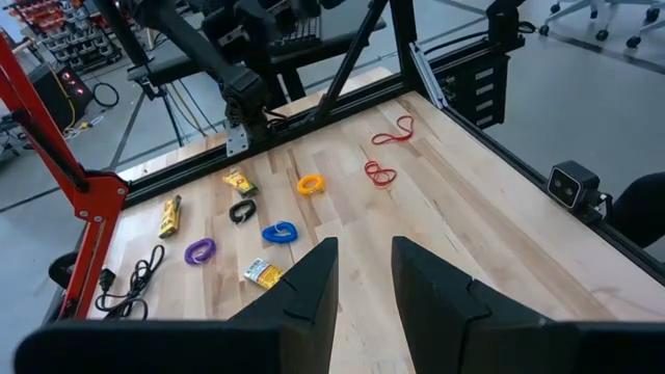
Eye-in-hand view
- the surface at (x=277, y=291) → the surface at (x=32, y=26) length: 6884 mm
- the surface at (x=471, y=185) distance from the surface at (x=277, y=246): 313 mm
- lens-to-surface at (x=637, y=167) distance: 1516 mm
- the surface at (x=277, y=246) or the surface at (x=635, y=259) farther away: The surface at (x=277, y=246)
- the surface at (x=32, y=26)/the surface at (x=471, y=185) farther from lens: The surface at (x=32, y=26)
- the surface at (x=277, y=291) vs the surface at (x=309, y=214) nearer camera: The surface at (x=277, y=291)
